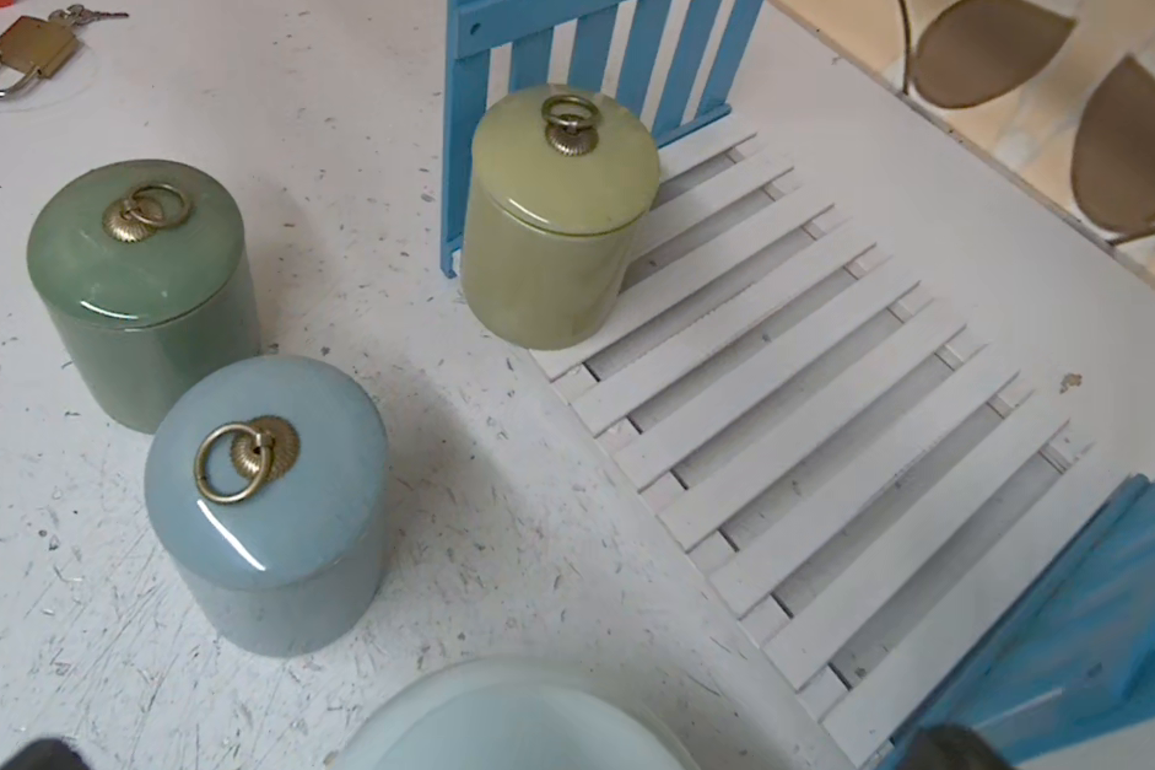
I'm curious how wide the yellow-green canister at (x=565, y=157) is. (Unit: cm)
6.7 centimeters, roughly.
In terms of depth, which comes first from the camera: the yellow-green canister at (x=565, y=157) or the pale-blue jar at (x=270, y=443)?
The pale-blue jar, by the look of it.
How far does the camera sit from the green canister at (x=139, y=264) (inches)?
Approximately 12.2 inches.
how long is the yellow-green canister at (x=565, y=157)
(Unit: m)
0.110 meters end to end.
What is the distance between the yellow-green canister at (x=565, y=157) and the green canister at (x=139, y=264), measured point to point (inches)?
Around 6.6 inches, point to point.
